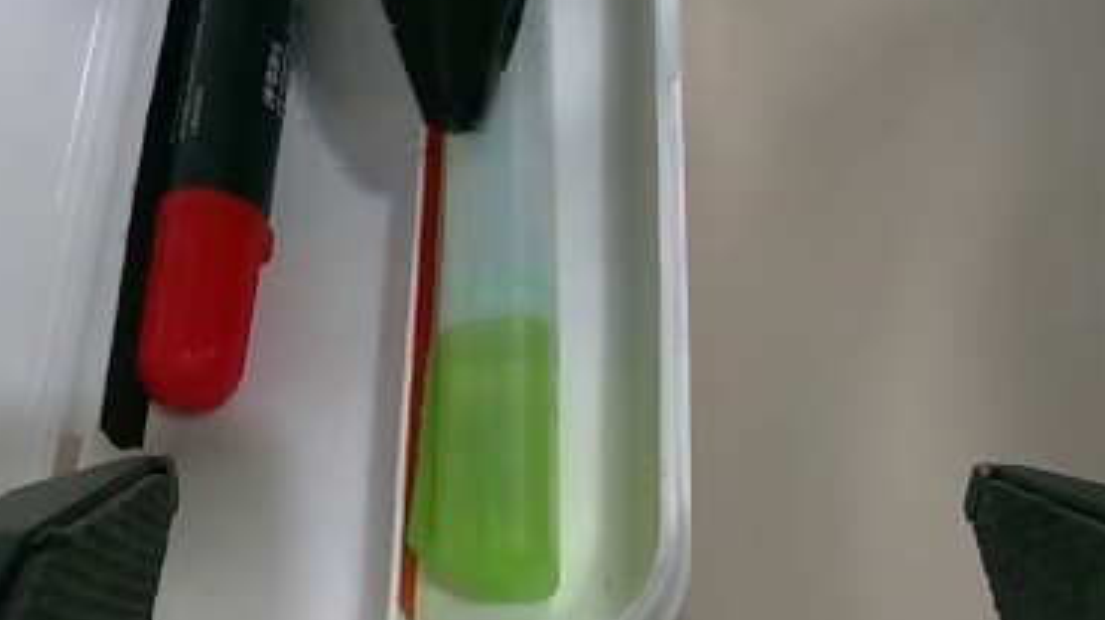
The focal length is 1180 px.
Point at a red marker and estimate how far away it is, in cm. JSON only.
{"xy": [227, 81], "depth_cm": 16.5}
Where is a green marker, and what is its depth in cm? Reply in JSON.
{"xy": [495, 415], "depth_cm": 15.0}
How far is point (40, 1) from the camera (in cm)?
17.0
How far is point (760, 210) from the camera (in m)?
0.181
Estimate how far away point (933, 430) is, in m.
0.165
